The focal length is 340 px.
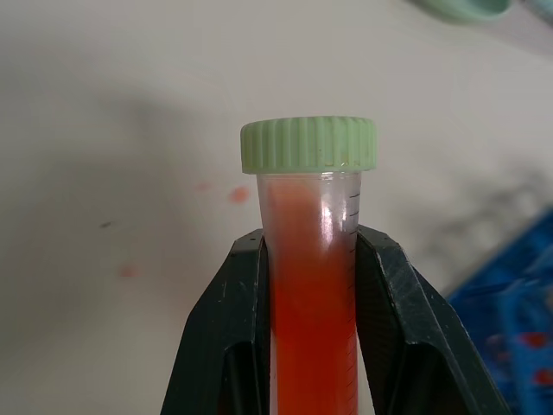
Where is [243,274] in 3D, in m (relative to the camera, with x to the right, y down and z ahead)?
(-0.007, 0.014, 0.073)

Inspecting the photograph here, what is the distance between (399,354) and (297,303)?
0.093ft

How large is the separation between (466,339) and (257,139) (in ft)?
0.188

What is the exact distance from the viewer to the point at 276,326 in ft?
0.285

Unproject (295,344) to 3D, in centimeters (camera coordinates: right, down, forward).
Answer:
(0.5, 3.4, 8.5)

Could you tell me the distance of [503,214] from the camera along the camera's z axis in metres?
0.272

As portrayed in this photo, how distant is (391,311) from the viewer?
0.063 meters

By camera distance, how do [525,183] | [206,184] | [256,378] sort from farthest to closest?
[525,183] > [206,184] > [256,378]

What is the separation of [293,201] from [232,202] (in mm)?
101

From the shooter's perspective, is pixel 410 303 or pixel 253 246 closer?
pixel 410 303

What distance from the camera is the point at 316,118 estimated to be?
7.5cm

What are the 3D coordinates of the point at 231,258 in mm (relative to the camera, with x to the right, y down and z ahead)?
(-10, 11, 79)

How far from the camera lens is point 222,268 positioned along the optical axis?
76 mm

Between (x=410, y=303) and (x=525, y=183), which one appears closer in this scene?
(x=410, y=303)

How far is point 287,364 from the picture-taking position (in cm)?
8.7

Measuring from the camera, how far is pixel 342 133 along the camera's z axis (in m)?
0.076

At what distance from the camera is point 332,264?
0.082 m

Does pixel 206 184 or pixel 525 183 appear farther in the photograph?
pixel 525 183

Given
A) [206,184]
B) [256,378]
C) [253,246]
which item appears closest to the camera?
[256,378]

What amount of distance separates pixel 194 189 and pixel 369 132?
4.31 inches

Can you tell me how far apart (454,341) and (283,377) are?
1.82 inches

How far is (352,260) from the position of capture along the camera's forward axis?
86 mm

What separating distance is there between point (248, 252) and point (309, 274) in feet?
0.051
